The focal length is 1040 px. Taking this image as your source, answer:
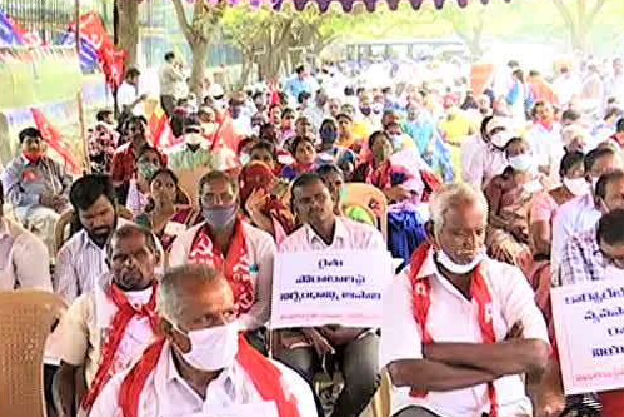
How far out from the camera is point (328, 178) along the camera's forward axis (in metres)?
5.70

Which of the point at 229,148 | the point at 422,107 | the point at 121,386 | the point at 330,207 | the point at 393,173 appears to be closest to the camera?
the point at 121,386

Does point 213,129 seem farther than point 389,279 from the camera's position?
Yes

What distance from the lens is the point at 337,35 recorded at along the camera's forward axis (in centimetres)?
3389

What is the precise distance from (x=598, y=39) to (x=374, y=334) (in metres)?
26.3

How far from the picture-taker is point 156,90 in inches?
796

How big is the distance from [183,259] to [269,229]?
27.0 inches

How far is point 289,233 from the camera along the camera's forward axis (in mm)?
5127

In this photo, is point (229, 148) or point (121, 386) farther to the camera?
point (229, 148)

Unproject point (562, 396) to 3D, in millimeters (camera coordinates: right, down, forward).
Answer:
(796, 597, 3301)

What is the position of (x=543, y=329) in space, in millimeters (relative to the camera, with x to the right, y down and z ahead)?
(755, 396, 3386)

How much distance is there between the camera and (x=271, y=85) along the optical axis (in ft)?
79.8

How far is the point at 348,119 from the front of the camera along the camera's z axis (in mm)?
11151

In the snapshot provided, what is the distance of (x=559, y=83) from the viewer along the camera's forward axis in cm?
1778

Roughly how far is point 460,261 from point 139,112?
37.2 feet

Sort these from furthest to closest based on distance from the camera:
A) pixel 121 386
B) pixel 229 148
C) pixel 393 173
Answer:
1. pixel 229 148
2. pixel 393 173
3. pixel 121 386

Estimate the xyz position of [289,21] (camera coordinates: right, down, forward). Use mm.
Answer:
(-597, -4961, 27907)

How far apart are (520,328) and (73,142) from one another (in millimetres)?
9420

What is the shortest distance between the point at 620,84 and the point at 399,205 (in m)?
10.4

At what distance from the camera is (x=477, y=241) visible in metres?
3.44

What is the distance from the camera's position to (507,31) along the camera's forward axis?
3353cm

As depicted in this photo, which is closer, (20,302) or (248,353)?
(248,353)

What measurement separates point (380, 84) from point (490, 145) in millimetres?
18016
